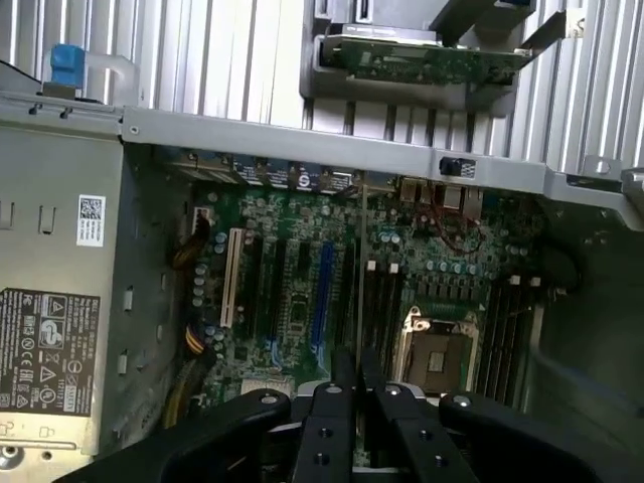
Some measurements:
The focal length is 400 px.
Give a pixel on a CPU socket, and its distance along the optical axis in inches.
[436, 353], 15 inches
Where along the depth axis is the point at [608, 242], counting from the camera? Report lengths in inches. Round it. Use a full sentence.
The z-distance from the camera to the point at [608, 242] is 12 inches.
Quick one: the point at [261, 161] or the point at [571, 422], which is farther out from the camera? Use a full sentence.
Comparing how far the point at [571, 422] and the point at [261, 161] are from the camera, the farther is the point at [571, 422].
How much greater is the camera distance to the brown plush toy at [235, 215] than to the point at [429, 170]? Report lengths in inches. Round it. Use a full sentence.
I can't see the brown plush toy here.
